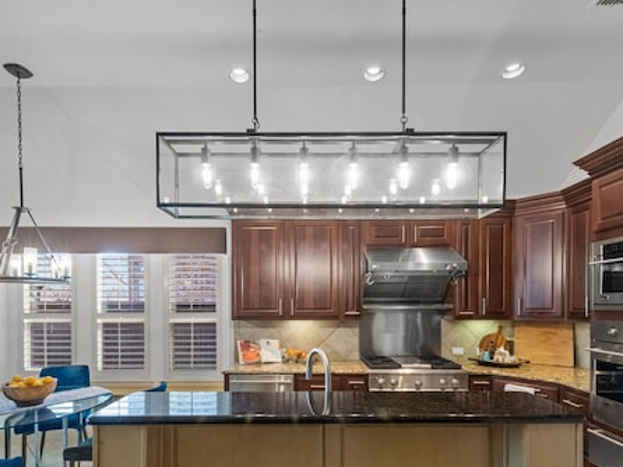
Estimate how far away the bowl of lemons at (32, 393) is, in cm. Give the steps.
Opposite edges: (2, 388), (55, 389)
True size ≈ 37.5 cm
Size in the image = √((55 − 2)² + (389 − 388)²) = 53 px
Focal length ≈ 420 px
Distance from the camera = focal length × true size / size in the image = 420 × 37.5 / 53 = 297.2 cm
